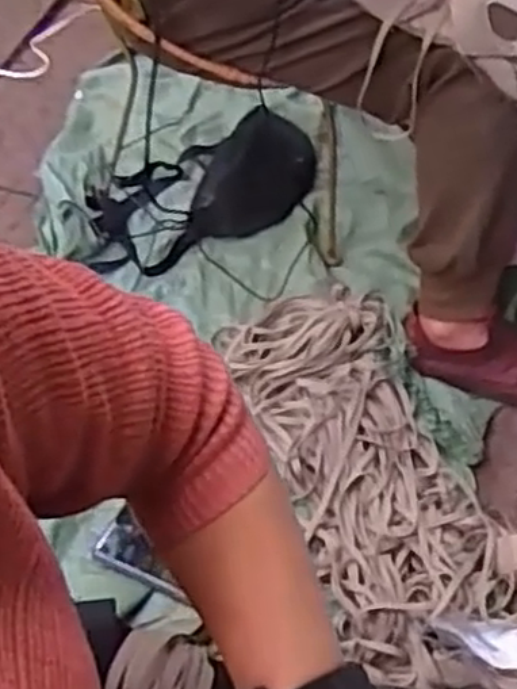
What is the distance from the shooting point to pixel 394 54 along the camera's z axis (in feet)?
3.07

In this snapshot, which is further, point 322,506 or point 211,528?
point 322,506

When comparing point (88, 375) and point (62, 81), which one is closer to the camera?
point (88, 375)

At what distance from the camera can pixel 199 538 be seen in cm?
43.2

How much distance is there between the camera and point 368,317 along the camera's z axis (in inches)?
43.13

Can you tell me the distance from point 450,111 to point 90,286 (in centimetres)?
66.3

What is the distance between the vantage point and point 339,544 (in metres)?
0.96

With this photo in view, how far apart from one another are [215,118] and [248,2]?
47.0 centimetres

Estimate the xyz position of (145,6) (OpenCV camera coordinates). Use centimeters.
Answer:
(-11.7, -35.6, 96.9)

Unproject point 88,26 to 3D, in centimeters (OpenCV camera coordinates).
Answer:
(-27.4, -52.0, 151.4)

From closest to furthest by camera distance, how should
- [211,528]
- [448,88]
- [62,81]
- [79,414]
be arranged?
[79,414] < [211,528] < [448,88] < [62,81]

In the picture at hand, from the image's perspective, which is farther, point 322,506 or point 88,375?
point 322,506

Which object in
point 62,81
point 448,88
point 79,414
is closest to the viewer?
point 79,414

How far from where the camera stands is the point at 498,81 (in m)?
0.87

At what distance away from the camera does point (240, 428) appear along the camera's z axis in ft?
1.44

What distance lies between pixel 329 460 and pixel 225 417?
587 millimetres

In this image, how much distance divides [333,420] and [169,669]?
0.51 metres

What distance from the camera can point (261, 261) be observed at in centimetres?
122.3

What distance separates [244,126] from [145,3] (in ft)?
1.35

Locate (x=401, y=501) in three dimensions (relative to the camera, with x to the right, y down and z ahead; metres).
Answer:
(0.155, 0.170, 0.968)

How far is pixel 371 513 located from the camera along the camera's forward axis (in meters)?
0.97

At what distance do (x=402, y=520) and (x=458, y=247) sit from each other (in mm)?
306

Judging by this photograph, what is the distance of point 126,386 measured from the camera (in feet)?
1.24
